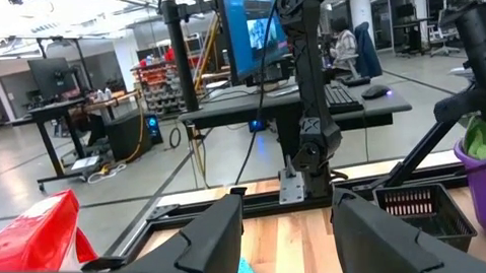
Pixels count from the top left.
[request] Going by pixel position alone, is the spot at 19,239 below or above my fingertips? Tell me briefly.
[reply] In the camera image, the spot at 19,239 is below the fingertips.
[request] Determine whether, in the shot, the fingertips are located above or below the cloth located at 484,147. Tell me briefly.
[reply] In the shot, the fingertips are below the cloth located at 484,147.
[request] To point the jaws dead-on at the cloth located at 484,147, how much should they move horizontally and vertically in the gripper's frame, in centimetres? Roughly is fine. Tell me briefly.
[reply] It's 29 cm to the right and 10 cm down.
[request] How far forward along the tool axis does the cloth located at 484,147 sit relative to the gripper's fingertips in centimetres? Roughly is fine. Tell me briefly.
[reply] Close to 31 cm.
